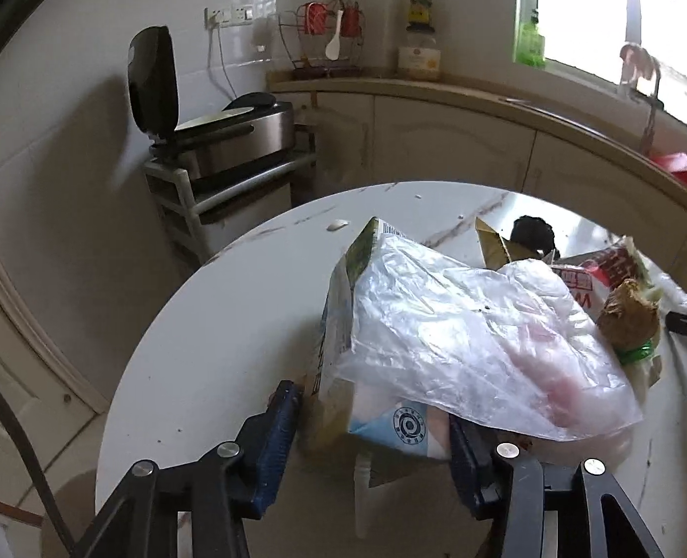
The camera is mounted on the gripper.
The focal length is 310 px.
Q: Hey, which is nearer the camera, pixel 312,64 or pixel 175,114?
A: pixel 175,114
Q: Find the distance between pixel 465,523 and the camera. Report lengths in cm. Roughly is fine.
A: around 12 centimetres
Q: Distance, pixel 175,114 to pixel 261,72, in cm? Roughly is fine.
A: around 50 centimetres
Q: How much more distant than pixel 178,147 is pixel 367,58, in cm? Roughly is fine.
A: around 40 centimetres
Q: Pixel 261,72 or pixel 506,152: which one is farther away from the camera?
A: pixel 261,72
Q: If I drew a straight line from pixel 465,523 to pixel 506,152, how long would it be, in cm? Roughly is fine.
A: around 73 centimetres
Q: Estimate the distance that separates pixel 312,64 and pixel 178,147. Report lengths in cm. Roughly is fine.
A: around 60 centimetres
